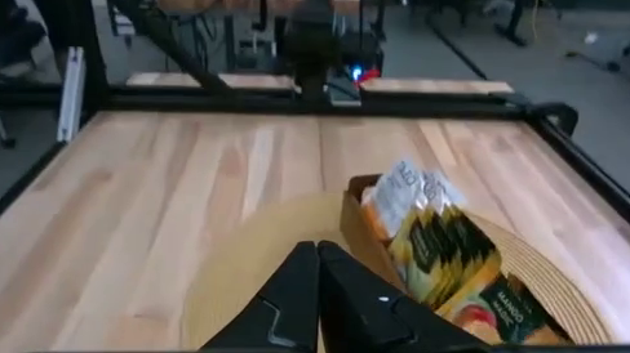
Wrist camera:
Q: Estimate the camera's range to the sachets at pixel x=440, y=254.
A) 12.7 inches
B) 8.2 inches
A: A
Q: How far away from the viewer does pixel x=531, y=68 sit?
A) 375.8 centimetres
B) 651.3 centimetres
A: A
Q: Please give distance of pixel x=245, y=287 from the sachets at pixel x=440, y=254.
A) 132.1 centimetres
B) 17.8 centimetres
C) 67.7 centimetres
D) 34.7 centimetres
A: B
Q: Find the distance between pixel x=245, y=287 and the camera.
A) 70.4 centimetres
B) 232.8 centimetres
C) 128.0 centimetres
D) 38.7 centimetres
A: D
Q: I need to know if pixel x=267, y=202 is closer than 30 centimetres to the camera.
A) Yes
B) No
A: B
